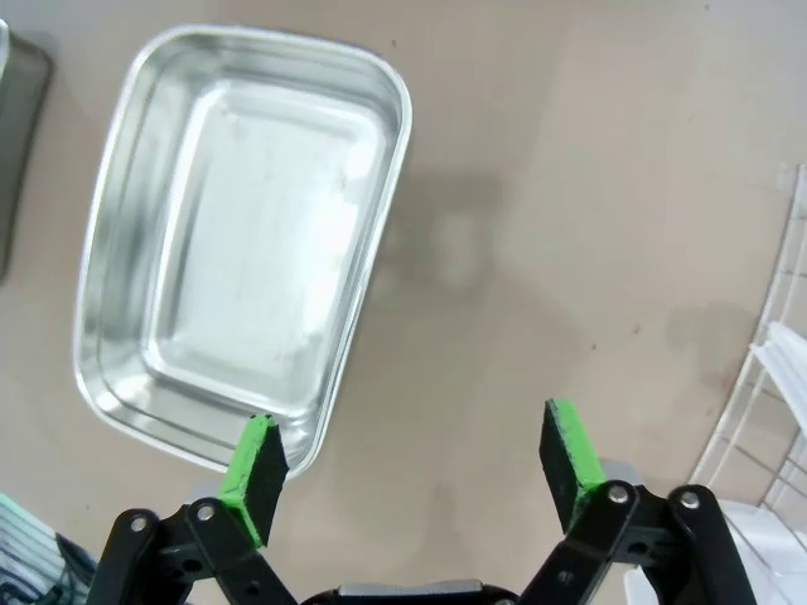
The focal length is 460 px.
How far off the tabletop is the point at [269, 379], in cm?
0.0 centimetres
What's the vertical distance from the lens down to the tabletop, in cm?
22.3 centimetres
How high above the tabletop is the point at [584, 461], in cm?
12.7 centimetres
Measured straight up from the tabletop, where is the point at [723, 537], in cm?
16.2 centimetres
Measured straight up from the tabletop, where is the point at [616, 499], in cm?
14.5 centimetres
